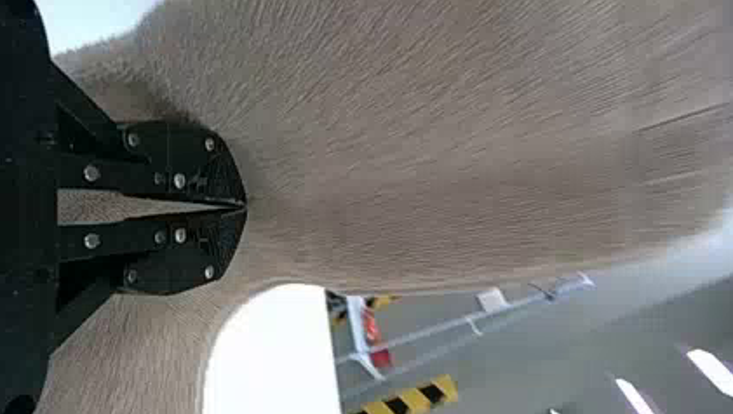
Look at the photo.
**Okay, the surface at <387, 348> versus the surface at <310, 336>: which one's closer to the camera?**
I'd say the surface at <310, 336>.

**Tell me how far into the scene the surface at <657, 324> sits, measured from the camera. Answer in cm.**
Looks like 184 centimeters.

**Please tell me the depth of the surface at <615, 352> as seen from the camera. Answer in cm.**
That's 194 centimeters.

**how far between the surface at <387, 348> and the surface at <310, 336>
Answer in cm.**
Looks like 161 centimeters.

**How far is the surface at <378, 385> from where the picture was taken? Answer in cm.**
I'd estimate 195 centimeters.

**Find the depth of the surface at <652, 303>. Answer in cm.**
Roughly 172 centimeters from the viewpoint.

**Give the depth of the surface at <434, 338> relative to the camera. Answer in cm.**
Its depth is about 202 centimeters.

